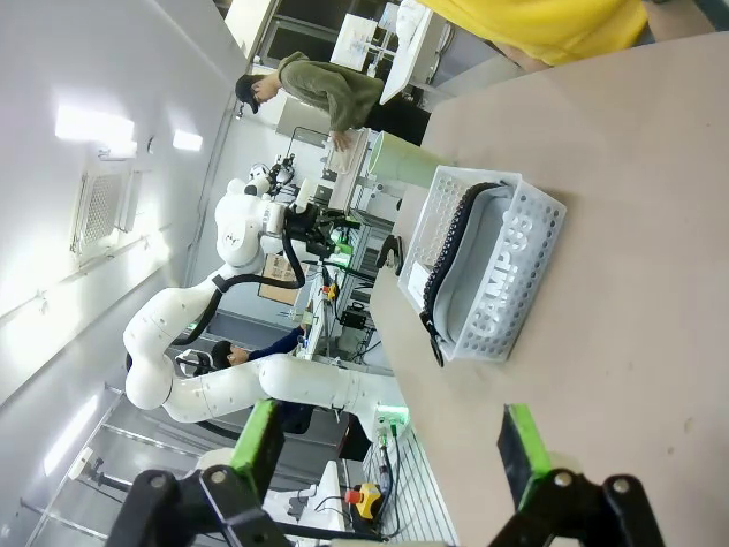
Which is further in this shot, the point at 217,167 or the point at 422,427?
the point at 217,167

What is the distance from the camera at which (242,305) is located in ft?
14.11

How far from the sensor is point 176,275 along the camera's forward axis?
4445 mm

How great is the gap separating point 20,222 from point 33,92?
2.153ft

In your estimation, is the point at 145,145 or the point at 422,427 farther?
the point at 145,145

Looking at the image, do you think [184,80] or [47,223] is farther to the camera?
[184,80]

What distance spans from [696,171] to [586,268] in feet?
0.48

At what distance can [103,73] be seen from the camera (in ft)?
6.33

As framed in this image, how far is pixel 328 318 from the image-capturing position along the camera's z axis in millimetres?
2379

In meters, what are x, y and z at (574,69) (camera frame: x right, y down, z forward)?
(0.267, -0.262, 0.442)

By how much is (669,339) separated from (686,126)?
179 mm

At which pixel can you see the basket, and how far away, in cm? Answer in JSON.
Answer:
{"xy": [522, 267], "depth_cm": 41.9}

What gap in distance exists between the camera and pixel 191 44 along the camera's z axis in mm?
2992

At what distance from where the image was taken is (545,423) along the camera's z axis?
35.7 cm

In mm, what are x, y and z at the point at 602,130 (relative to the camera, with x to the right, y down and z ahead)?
(252, -152, 374)

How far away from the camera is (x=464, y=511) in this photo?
431 mm

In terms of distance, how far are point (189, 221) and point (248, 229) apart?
3.93 m

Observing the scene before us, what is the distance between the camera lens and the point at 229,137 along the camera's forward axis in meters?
4.62
